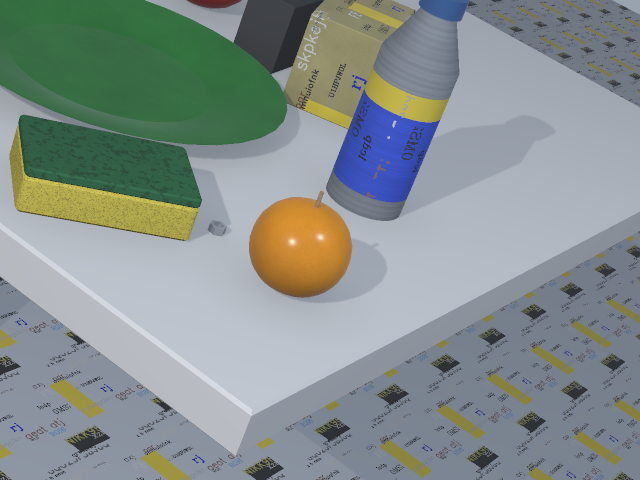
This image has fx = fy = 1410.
Q1. Depth reading at the box at [340, 55]?
A1. 105.0 centimetres.

Q2. How far is the bottle at [398, 112] away from the box at [340, 55]?
A2. 15.2 centimetres.

Q3. Depth reading at the plate at [136, 71]?
A3. 101.8 centimetres.

Q4. What is the distance between the camera and the bottle at [398, 112]?
A4. 91.2 centimetres.

Q5. What's the camera's distance to the sponge at [103, 179]?
A5. 80.0 centimetres.

Q6. Would the surface at [237, 108] be farther from the viewpoint than the surface at [601, 71]? Return a boolean.
A6. False

Q7. How far off is the surface at [268, 90] from whoever took this picture?
A7. 104.1 centimetres.

Q8. What is the distance between the camera and the surface at [294, 65]?
A8. 106.1 centimetres.

